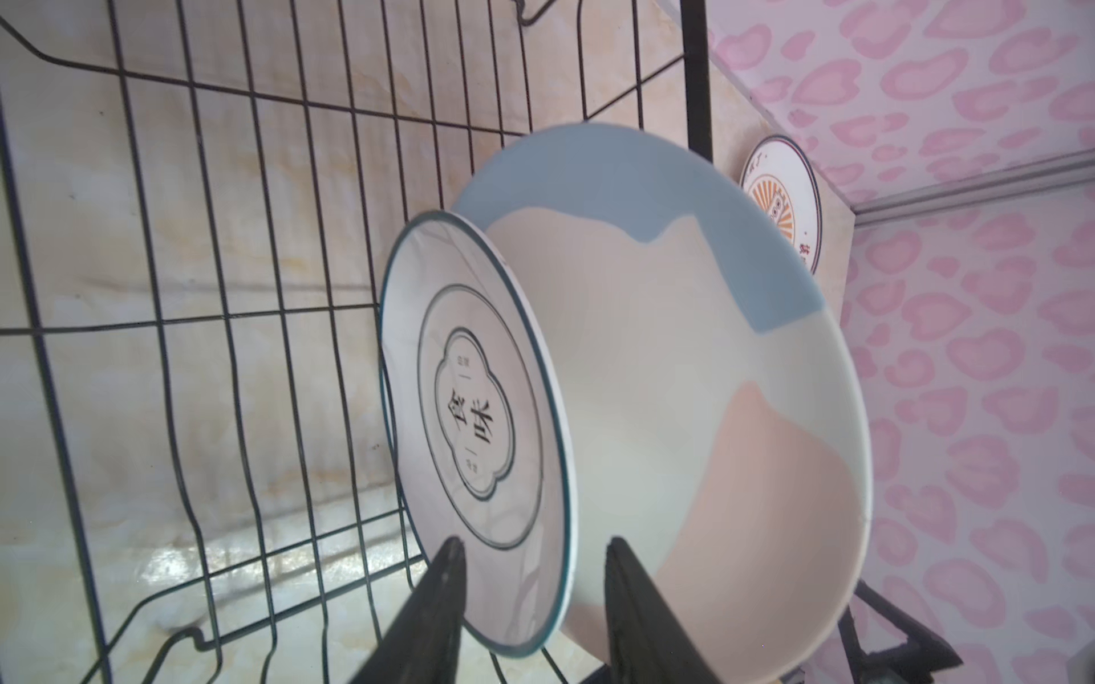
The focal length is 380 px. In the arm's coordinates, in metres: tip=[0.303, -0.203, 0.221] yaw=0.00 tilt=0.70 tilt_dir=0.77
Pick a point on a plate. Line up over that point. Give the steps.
Plate: at (481, 452)
Spot straight below the gripper: (374, 418)
Offset right in the image ~ 0.027 m
Offset up in the image ~ 0.002 m
Image right, in the arm's axes = (cos(yaw), sin(yaw)) = (cos(0.00), sin(0.00)) = (1.000, 0.000)
Image up, in the arm's axes = (-sin(yaw), cos(yaw)) = (0.000, 1.000)
Move = offset right * image right + offset up * image up = 0.027 * (1.000, 0.000) + 0.002 * (0.000, 1.000) = (0.027, 0.002) m
Target = tip + move = (0.303, -0.203) + (0.027, 0.002) = (0.330, -0.201) m
Length of the move = sqrt(0.027**2 + 0.002**2) = 0.027 m
Lined up already (within 0.02 m)? 0.027 >= 0.02, so no
